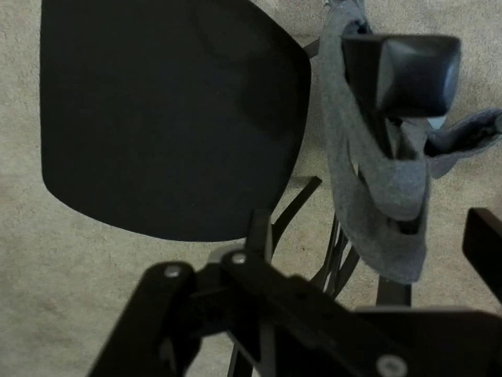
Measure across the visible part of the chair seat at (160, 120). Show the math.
Real size ≈ 43.8 cm
Edge pixels: (41, 120), (305, 120)
Apparent size = 305 - 41 = 264 px
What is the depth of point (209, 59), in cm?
55.0
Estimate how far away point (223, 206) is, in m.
0.642
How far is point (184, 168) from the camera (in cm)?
62.1
